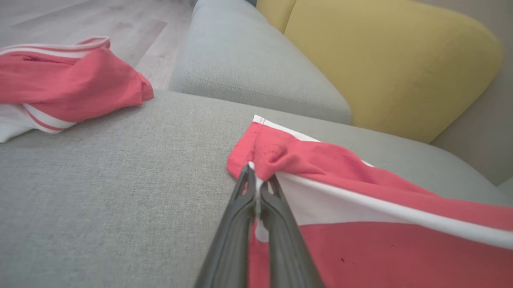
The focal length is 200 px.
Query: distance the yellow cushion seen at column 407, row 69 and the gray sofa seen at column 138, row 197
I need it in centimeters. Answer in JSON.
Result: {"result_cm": 69.7}
